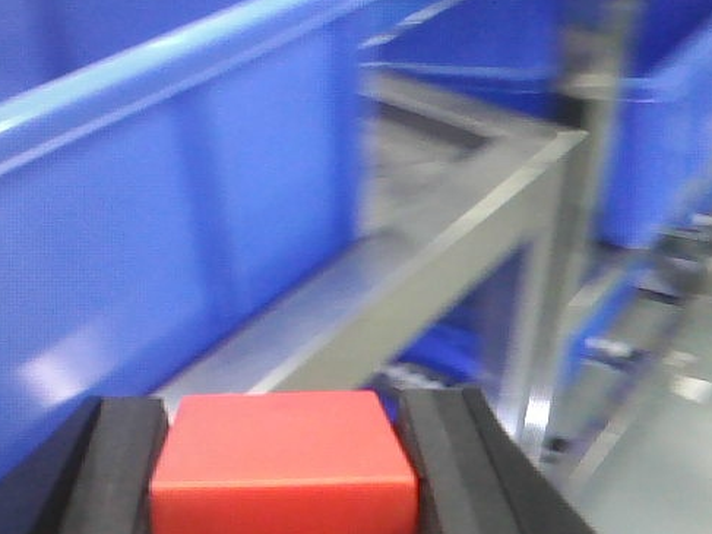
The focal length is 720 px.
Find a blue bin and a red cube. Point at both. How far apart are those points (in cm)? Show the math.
Blue bin: at (51, 218), depth ≈ 26.6 cm
Red cube: at (282, 525), depth ≈ 9.0 cm
Gap across the image ≈ 9.8 cm
Depth gap = 26.6 - 9.0 = 17.6 cm
Total distance = √(gap across the image² + depth gap²) = √(9.8² + 17.6²) = 20.1 cm
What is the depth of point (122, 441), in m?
0.097
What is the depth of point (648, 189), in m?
0.663
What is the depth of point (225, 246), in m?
0.341
